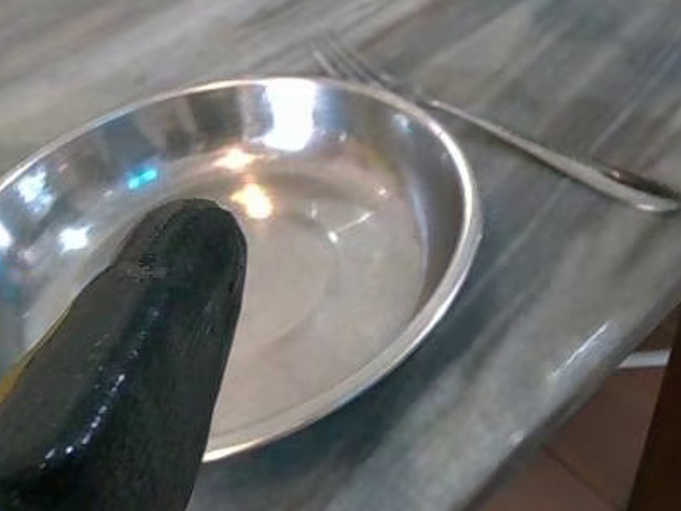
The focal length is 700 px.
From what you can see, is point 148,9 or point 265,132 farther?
point 148,9

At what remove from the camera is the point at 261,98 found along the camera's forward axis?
0.257 m

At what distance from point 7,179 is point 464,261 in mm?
149

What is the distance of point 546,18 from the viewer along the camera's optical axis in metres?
0.334

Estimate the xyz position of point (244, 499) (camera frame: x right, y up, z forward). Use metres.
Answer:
(-0.023, -0.059, 0.175)

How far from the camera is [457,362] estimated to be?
19.3 centimetres

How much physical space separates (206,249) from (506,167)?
0.180 meters

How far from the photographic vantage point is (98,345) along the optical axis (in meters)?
0.068

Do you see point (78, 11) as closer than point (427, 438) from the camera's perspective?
No

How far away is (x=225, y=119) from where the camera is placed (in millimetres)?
259

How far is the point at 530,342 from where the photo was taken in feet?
0.638

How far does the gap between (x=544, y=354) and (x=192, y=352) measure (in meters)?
0.132

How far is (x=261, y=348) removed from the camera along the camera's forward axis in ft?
0.682

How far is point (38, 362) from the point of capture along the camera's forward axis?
0.068m

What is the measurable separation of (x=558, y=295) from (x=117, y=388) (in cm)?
16.3

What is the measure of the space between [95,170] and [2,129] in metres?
0.106

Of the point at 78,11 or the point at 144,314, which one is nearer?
the point at 144,314

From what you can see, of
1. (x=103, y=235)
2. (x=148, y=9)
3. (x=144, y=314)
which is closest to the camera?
(x=144, y=314)

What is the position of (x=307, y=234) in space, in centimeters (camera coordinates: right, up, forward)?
(-1.1, 0.8, 23.6)

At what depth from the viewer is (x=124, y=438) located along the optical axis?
0.066 metres

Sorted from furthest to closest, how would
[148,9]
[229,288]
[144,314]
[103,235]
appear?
[148,9] → [103,235] → [229,288] → [144,314]

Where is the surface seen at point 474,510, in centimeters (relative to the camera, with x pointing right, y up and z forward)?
(3.3, -6.2, 17.0)

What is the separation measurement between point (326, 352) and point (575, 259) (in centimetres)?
8.3
